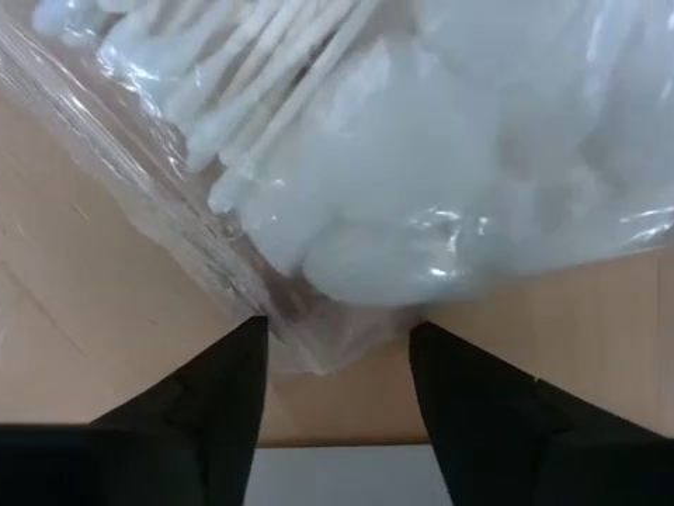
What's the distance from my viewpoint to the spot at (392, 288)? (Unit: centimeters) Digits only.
9.3

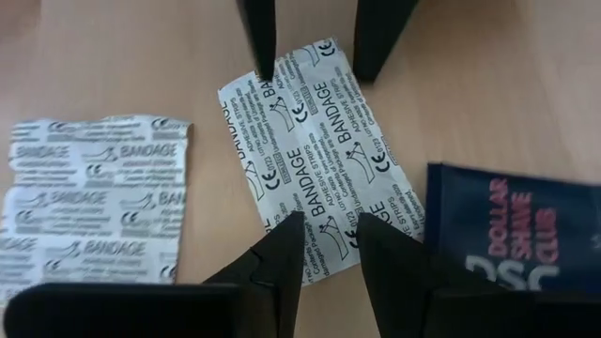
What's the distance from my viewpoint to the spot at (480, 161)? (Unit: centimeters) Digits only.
10.5

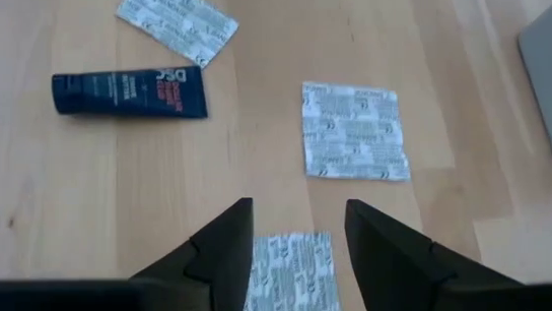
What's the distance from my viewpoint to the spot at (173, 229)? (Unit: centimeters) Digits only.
23.1

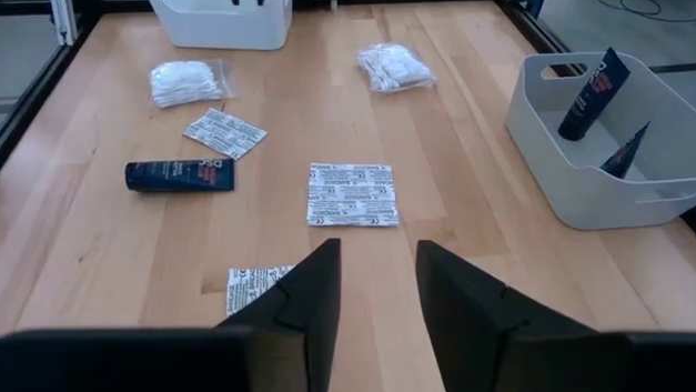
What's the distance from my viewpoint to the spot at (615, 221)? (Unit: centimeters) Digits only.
34.3

